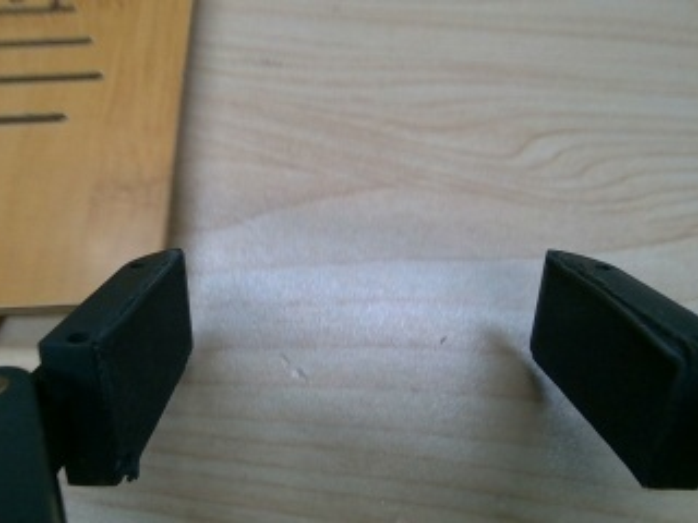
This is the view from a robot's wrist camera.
Camera-to-surface at (9, 79) range? Measure in mm. 109
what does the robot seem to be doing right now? it seems to be holding its gripper over a table without grasping anything yet.
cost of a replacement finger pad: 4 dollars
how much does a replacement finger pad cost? a replacement finger pad costs 4 dollars.
I want the one farther from the camera, the surface at (435, 81) or the spot at pixel (25, 164). surface at (435, 81)
Find the depth of the surface at (295, 216). Measure in mm. 122
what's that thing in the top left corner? it's a flat, light brown wooden piece with dark slots cut into it.
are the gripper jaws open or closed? wide open
